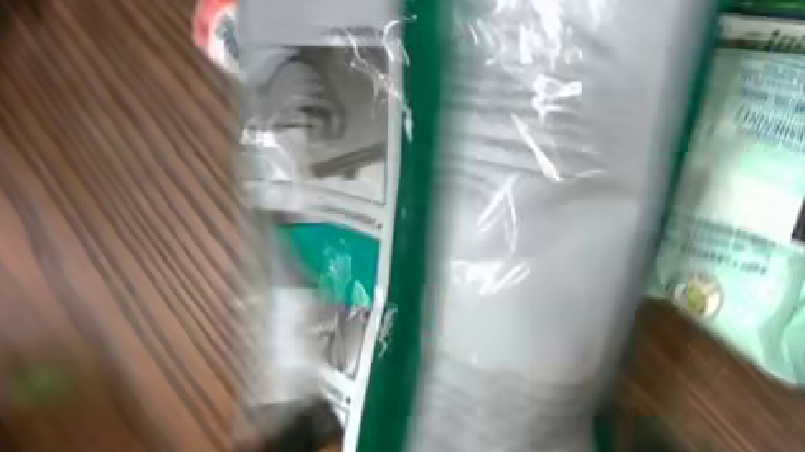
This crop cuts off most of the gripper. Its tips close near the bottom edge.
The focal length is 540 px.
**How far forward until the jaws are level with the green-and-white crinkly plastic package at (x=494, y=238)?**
Estimated 0.040 metres.

